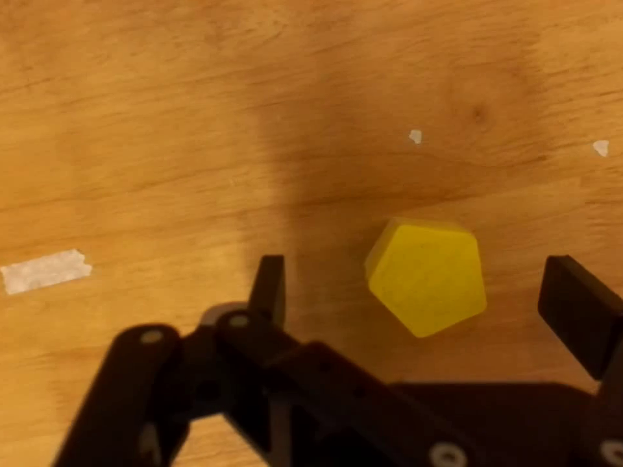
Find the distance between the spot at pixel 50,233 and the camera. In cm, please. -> 21.9
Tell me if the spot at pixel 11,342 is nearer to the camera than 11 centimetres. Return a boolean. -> False
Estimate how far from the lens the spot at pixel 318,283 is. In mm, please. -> 204
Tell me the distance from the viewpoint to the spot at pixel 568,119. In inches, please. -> 7.3
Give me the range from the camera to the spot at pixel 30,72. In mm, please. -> 213
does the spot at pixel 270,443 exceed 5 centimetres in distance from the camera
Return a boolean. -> True
